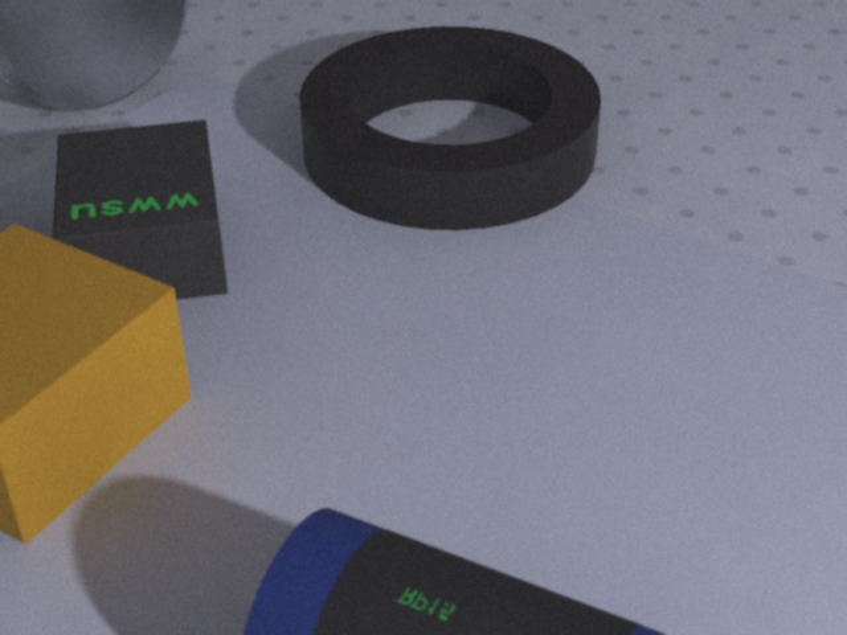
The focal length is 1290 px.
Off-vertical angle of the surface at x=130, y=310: 89°
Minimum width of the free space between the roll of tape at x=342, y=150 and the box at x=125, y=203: 1.4 in
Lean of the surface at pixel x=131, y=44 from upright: 0°
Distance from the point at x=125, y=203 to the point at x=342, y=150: 3.1 in
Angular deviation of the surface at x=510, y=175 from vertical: 0°
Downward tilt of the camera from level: 38°
